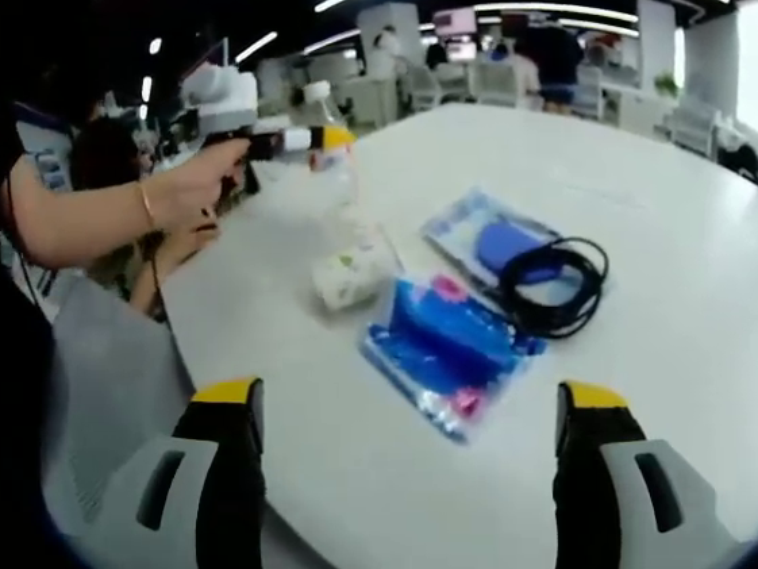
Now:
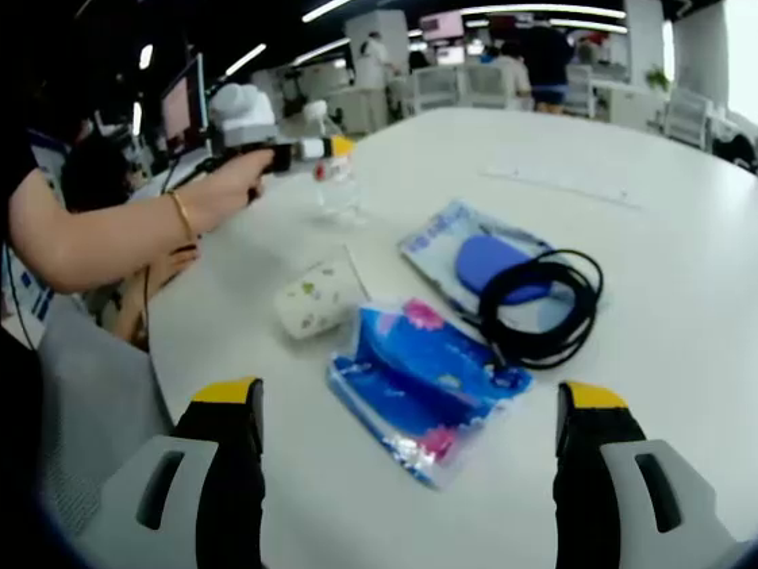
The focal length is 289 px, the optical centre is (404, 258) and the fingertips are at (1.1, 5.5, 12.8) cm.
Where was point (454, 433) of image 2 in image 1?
[481, 391]
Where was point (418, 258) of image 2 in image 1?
[441, 240]
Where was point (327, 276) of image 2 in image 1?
[365, 251]
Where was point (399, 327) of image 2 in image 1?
[428, 299]
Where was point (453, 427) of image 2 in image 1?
[480, 387]
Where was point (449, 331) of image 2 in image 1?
[472, 304]
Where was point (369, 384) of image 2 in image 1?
[400, 349]
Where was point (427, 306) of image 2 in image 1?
[452, 281]
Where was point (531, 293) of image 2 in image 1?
[544, 275]
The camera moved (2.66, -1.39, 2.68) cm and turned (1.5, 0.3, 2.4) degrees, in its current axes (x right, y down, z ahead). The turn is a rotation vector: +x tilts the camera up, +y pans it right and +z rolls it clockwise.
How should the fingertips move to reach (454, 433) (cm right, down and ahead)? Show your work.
In image 1: (481, 391)
Lens distortion: too large to triangulate
Depth ≈ 16.2 cm
Right of the camera ≈ 3.3 cm
Down from the camera ≈ 11.4 cm
Offset = (right, down, depth) − fingertips = (3.3, 11.4, 16.2) − (1.1, 5.5, 12.8) = (2.2, 5.9, 3.4) cm
Would closing now pinch that exact spot? no
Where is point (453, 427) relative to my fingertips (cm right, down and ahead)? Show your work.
In image 1: (480, 387)
Lens distortion: too large to triangulate
Depth ≈ 16.5 cm
Right of the camera ≈ 3.2 cm
Down from the camera ≈ 11.2 cm
Offset = (right, down, depth) − fingertips = (3.2, 11.2, 16.5) − (1.1, 5.5, 12.8) = (2.1, 5.7, 3.7) cm
Would closing now pinch that exact spot? no
